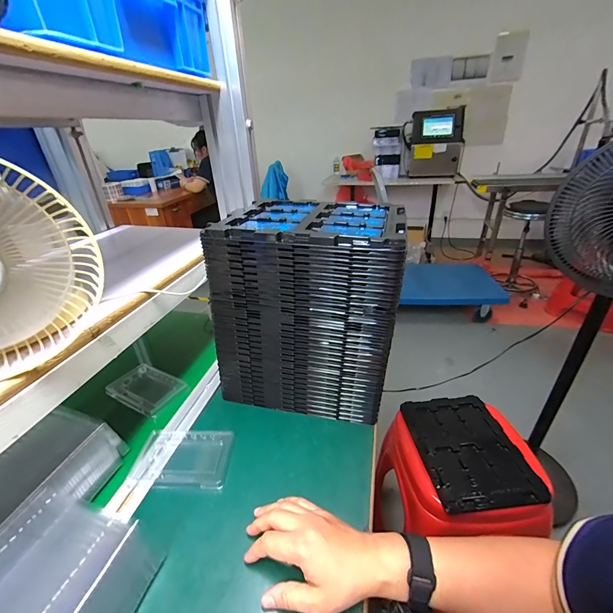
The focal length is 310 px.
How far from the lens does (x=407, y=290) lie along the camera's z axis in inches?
81.06

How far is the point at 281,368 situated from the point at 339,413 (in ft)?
0.403

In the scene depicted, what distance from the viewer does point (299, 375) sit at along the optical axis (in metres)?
0.496

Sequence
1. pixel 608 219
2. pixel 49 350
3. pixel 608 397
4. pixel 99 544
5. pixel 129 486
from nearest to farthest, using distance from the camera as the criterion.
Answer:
pixel 99 544 → pixel 49 350 → pixel 129 486 → pixel 608 219 → pixel 608 397

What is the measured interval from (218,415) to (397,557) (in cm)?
33.1

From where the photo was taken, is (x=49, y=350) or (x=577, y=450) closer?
(x=49, y=350)

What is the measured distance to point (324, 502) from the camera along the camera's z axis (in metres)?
0.407

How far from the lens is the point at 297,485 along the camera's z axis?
423mm

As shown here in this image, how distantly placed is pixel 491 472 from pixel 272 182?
229.1cm

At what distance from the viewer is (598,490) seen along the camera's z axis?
1.383 metres

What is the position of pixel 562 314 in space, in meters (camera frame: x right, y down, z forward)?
(1.540, 0.050, 1.864)

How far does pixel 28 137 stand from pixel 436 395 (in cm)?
207.9

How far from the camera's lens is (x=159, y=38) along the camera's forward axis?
0.398 metres

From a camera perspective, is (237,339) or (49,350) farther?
(237,339)

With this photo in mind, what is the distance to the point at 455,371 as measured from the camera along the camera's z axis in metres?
1.735

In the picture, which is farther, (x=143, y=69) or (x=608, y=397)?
(x=608, y=397)

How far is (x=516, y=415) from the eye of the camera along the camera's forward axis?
180.7 cm

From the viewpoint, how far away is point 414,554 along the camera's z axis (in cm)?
31.7

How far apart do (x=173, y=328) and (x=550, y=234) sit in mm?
1017

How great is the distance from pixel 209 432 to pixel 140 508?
12.6 cm

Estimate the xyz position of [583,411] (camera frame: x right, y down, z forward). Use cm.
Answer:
(132.2, 50.0, 147.7)

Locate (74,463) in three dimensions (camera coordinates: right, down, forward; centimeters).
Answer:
(-28.6, 19.3, 38.2)

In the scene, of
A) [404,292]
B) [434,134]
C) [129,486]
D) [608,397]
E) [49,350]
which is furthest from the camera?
[434,134]
